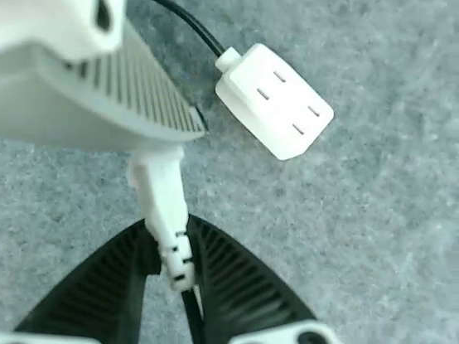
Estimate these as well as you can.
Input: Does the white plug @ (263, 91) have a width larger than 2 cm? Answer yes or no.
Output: yes
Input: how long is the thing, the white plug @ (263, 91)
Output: approx. 5.6 cm
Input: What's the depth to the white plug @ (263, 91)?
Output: approx. 16.4 cm
